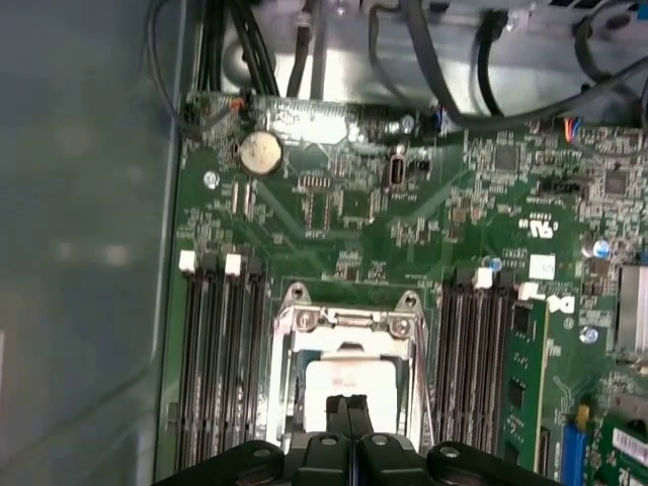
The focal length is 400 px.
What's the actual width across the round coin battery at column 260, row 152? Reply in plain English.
roughly 20mm
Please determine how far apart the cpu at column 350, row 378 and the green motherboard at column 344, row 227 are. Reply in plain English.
Looks like 72mm.
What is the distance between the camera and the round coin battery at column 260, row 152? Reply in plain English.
Approximately 191mm.
